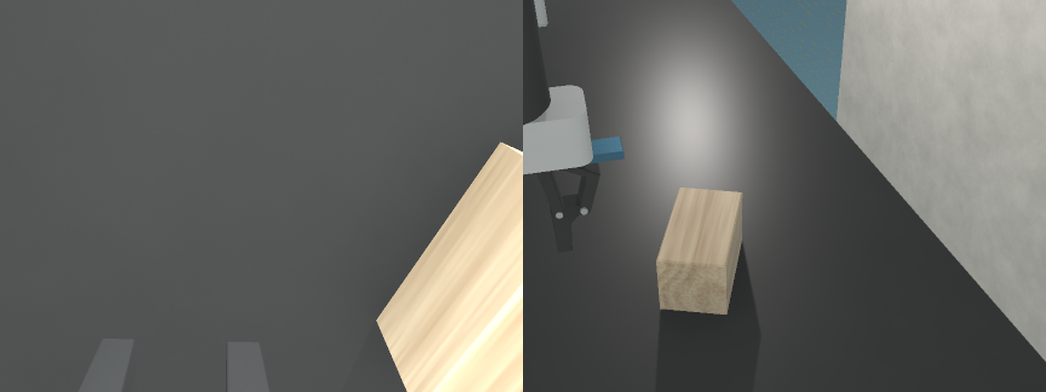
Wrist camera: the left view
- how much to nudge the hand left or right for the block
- 88 mm to the right
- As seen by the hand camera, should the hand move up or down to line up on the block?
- Up
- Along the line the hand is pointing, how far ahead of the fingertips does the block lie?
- 6 mm
